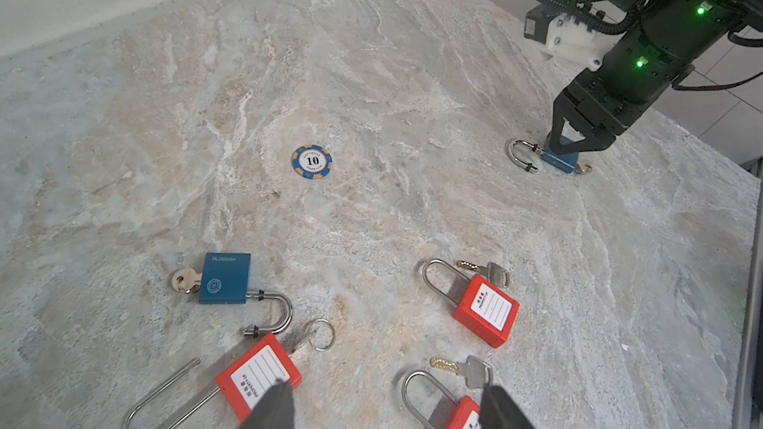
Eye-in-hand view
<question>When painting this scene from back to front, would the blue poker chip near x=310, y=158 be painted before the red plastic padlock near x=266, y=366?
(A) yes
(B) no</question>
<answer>(A) yes</answer>
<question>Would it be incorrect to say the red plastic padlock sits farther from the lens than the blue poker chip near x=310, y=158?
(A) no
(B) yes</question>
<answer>(B) yes</answer>
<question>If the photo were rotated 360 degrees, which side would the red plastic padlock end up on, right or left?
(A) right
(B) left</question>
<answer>(B) left</answer>
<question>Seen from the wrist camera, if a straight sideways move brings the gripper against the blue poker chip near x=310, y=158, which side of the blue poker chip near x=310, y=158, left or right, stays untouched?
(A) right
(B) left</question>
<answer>(B) left</answer>
